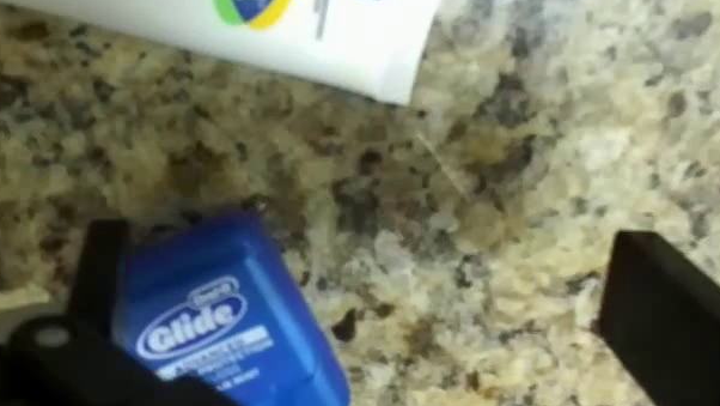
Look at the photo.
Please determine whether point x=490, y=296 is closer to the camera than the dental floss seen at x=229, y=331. No.
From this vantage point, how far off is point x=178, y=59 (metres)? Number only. 0.166
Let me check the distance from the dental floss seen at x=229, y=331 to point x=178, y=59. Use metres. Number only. 0.054
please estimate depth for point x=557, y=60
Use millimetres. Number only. 181
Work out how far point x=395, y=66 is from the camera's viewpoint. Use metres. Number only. 0.170
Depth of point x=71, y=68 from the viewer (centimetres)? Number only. 16.2
